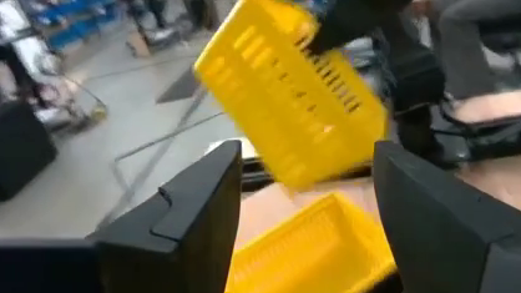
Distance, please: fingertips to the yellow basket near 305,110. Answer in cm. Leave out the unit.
19.1
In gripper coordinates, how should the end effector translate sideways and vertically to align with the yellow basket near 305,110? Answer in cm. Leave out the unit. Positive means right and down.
1.1, 6.1
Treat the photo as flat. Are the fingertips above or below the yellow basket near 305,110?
below
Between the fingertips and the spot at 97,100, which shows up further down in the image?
the fingertips
